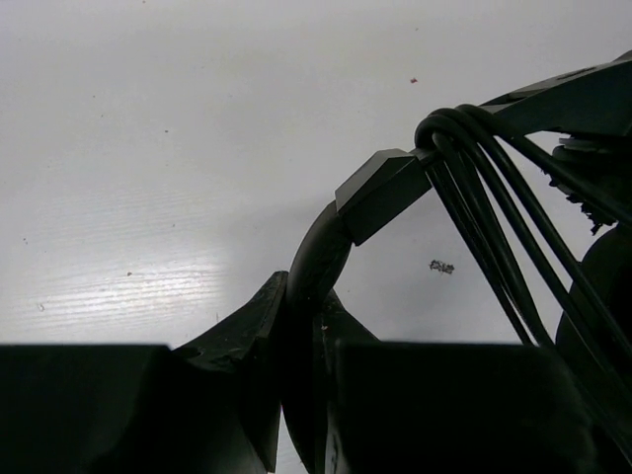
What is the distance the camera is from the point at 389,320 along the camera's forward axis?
1.321 feet

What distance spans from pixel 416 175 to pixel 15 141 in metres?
0.390

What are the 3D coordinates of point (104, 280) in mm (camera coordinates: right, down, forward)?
(-193, 37, 351)

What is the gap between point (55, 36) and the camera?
0.356m

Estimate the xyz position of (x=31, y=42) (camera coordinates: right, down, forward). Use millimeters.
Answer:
(-261, -181, 352)

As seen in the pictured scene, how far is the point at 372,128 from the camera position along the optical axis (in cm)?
41.1

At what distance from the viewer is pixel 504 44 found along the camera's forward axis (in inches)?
17.71

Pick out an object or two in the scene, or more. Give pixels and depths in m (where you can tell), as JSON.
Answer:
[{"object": "thin black cord", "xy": [485, 218]}, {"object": "curved headband", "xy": [321, 255], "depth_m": 0.106}, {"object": "earcup", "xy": [616, 269]}]

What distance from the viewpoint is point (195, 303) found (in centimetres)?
36.6

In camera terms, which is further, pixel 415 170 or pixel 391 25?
pixel 391 25

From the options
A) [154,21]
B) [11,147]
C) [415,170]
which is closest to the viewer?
[415,170]

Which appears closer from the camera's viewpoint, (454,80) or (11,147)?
(11,147)

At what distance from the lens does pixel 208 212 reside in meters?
0.373

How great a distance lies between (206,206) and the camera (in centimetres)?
37.3

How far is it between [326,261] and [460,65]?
42.1 centimetres

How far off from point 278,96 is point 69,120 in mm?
197

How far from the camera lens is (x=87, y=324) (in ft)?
1.137

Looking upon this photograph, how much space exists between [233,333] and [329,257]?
0.032 meters
